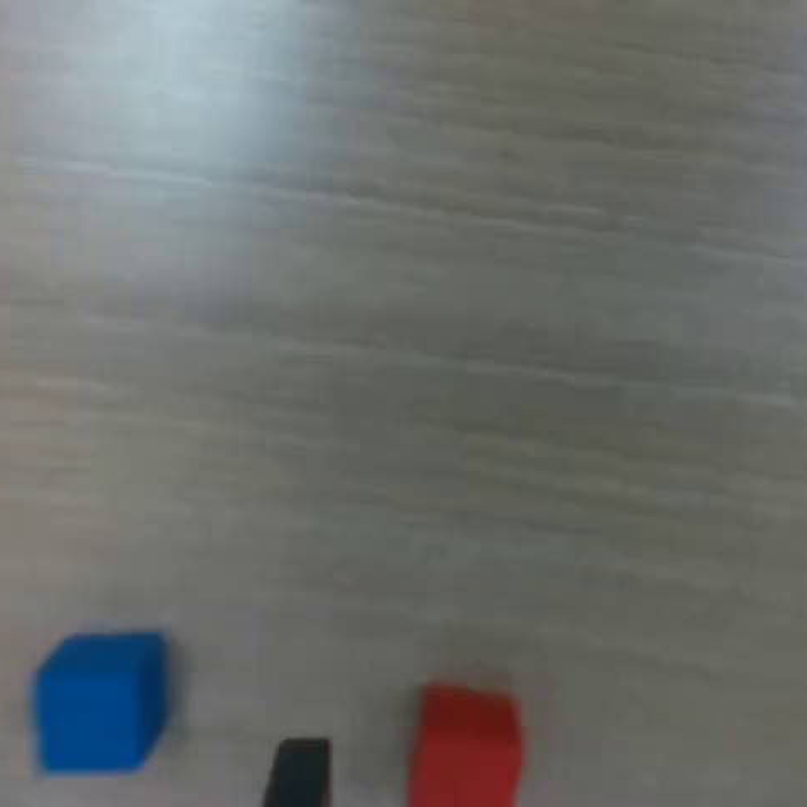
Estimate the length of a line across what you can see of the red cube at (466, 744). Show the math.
True size ~ 2.6 cm
Opposite edges: (414, 744), (522, 744)
Size in the image = 522 - 414 = 108 px
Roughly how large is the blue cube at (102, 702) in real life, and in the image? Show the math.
True size ~ 3.6 cm
Opposite edges: (102, 632), (102, 774)
Size in the image = 774 - 632 = 142 px
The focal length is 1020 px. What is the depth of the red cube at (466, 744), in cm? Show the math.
Distance = focal length * true size / size in the image = 1020 * 2.6 / 108 = 24.6 cm
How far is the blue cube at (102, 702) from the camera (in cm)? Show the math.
Distance = focal length * true size / size in the image = 1020 * 3.6 / 142 = 25.9 cm
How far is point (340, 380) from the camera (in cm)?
26.4
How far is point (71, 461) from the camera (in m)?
0.268
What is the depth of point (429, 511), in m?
0.268
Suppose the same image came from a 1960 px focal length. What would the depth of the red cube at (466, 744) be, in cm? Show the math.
Distance = focal length * true size / size in the image = 1960 * 2.6 / 108 = 47.2 cm
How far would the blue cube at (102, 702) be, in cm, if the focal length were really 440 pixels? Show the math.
Distance = focal length * true size / size in the image = 440 * 3.6 / 142 = 11.2 cm
